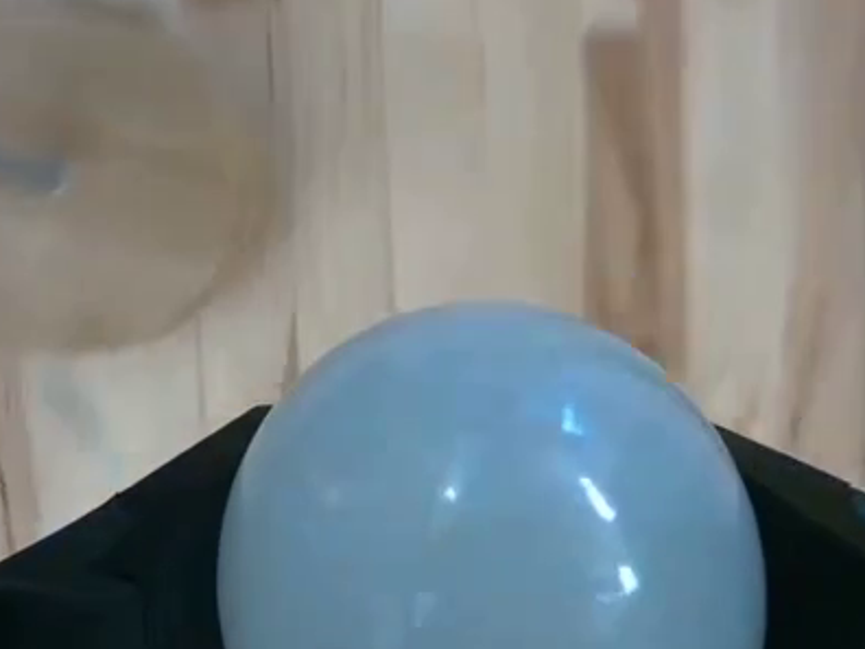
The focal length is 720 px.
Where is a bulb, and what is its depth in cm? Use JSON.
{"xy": [492, 553], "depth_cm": 7.3}
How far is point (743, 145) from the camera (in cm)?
33.7
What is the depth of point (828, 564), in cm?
6.7
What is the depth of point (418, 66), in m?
0.33
